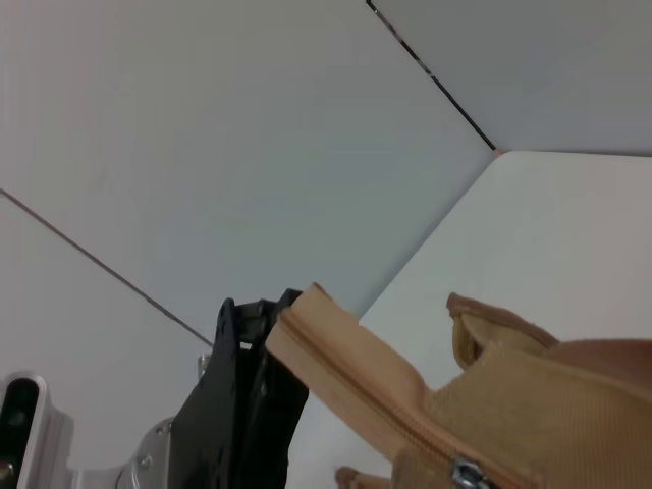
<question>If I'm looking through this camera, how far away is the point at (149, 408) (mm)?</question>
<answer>689 mm</answer>
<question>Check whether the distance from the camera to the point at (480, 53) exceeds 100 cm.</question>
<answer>No</answer>
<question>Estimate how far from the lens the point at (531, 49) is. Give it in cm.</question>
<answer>55.3 cm</answer>
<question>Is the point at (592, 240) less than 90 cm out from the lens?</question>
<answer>Yes</answer>
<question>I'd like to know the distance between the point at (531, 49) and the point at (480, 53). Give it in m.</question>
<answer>0.071 m</answer>
